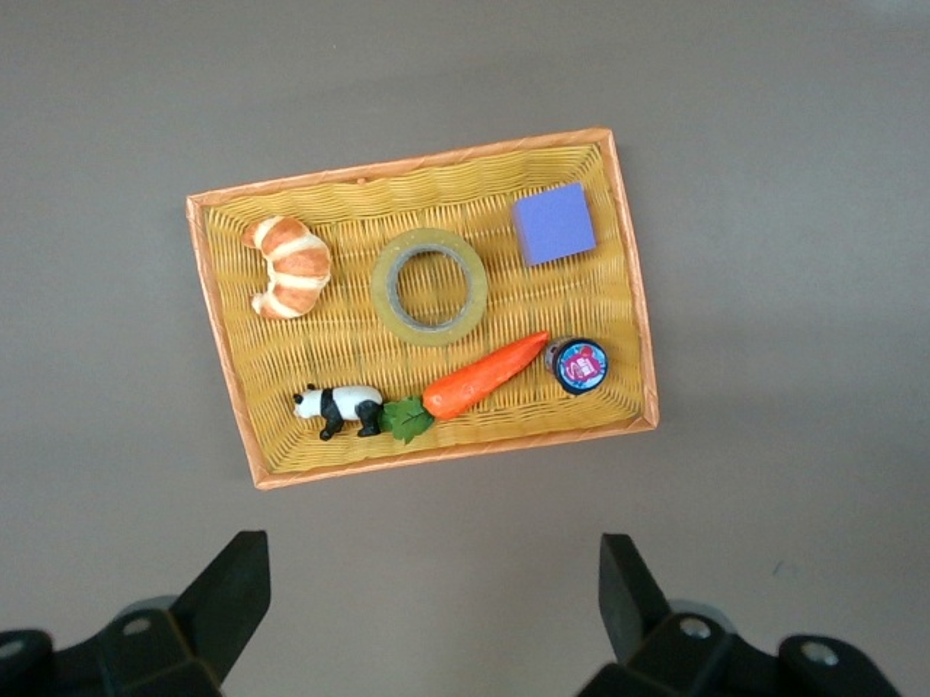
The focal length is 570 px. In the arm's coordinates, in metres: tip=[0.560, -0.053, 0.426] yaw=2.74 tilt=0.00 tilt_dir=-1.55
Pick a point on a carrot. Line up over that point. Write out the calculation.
Carrot: pixel (462, 388)
Spot straight below the gripper: (460, 384)
Gap right in the picture ~ 0.002 m
Gap up in the picture ~ -0.003 m
Picture right, in the arm's axes = (cos(yaw), sin(yaw)) = (cos(2.74), sin(2.74)) = (-0.920, 0.391)
Picture up, in the arm's axes = (-sin(yaw), cos(yaw)) = (-0.391, -0.920)
Move = gap right * picture right + gap up * picture up = 0.002 * (-0.920, 0.391) + (-0.003) * (-0.391, -0.920) = (-0.001, 0.004) m
New position = tip + move = (0.560, -0.053) + (-0.001, 0.004) = (0.559, -0.049) m
Distance to move = sqrt((-0.001)**2 + 0.004**2) = 0.004 m
Already lined up (within 0.02 m)? 0.004 < 0.02, so yes
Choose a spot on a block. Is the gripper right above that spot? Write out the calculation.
Block: pixel (550, 218)
Spot straight below the gripper: (460, 384)
Gap right in the picture ~ 0.084 m
Gap up in the picture ~ 0.154 m
Picture right, in the arm's axes = (cos(yaw), sin(yaw)) = (cos(2.74), sin(2.74)) = (-0.920, 0.391)
Picture up, in the arm's axes = (-sin(yaw), cos(yaw)) = (-0.391, -0.920)
Move = gap right * picture right + gap up * picture up = 0.084 * (-0.920, 0.391) + 0.154 * (-0.391, -0.920) = (-0.137, -0.109) m
New position = tip + move = (0.560, -0.053) + (-0.137, -0.109) = (0.423, -0.162) m
Distance to move = sqrt((-0.137)**2 + (-0.109)**2) = 0.175 m
Lined up (within 0.02 m)? 0.175 >= 0.02, so no
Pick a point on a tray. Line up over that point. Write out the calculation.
Tray: pixel (462, 192)
Spot straight below the gripper: (460, 384)
Gap right in the picture ~ 0.005 m
Gap up in the picture ~ 0.188 m
Picture right, in the arm's axes = (cos(yaw), sin(yaw)) = (cos(2.74), sin(2.74)) = (-0.920, 0.391)
Picture up, in the arm's axes = (-sin(yaw), cos(yaw)) = (-0.391, -0.920)
Move = gap right * picture right + gap up * picture up = 0.005 * (-0.920, 0.391) + 0.188 * (-0.391, -0.920) = (-0.078, -0.171) m
New position = tip + move = (0.560, -0.053) + (-0.078, -0.171) = (0.482, -0.224) m
Distance to move = sqrt((-0.078)**2 + (-0.171)**2) = 0.188 m
Already lined up (within 0.02 m)? 0.188 >= 0.02, so no
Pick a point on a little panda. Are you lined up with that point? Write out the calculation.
Little panda: pixel (356, 402)
Spot straight below the gripper: (460, 384)
Gap right in the picture ~ -0.103 m
Gap up in the picture ~ -0.016 m
Picture right, in the arm's axes = (cos(yaw), sin(yaw)) = (cos(2.74), sin(2.74)) = (-0.920, 0.391)
Picture up, in the arm's axes = (-sin(yaw), cos(yaw)) = (-0.391, -0.920)
Move = gap right * picture right + gap up * picture up = -0.103 * (-0.920, 0.391) + (-0.016) * (-0.391, -0.920) = (0.101, -0.026) m
New position = tip + move = (0.560, -0.053) + (0.101, -0.026) = (0.661, -0.079) m
Distance to move = sqrt(0.101**2 + (-0.026)**2) = 0.104 m
Lined up (within 0.02 m)? 0.104 >= 0.02, so no
